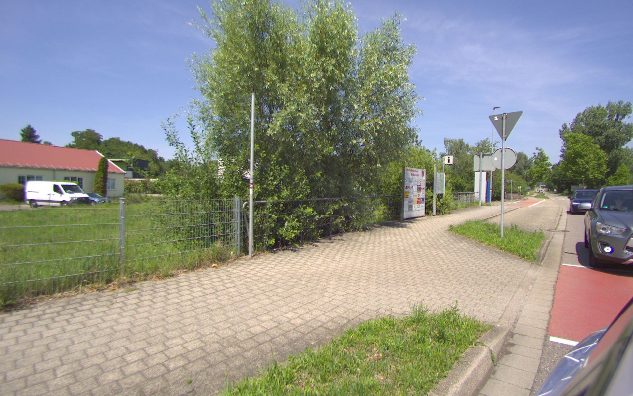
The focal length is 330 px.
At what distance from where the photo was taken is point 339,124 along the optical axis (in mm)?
9140

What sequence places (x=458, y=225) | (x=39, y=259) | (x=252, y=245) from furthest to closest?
1. (x=458, y=225)
2. (x=39, y=259)
3. (x=252, y=245)

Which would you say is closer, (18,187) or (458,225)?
(458,225)

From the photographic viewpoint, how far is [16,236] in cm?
1398

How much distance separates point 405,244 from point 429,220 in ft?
19.1

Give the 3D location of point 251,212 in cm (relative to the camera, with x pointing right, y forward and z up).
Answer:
(-131, 705, -38)

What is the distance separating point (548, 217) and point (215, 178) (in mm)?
16774

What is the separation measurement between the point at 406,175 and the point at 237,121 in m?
8.31

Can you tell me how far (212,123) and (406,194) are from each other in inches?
327

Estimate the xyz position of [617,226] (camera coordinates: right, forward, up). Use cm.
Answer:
(563, 604, -57)

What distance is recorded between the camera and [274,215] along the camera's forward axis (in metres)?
6.63

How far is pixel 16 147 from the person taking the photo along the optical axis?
38.5 meters

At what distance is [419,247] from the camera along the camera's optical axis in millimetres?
7850

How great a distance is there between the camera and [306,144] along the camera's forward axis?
26.5ft

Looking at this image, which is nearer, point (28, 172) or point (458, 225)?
point (458, 225)

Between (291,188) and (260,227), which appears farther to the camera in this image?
(291,188)

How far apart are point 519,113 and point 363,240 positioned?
526 cm

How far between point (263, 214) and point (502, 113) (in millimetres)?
7011

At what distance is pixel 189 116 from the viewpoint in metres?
6.55

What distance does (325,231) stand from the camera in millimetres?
9593

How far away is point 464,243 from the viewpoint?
8.48 metres

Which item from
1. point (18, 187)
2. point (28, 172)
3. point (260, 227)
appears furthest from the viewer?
point (28, 172)

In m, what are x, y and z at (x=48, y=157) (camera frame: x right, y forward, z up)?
(-32.59, 40.43, 4.36)
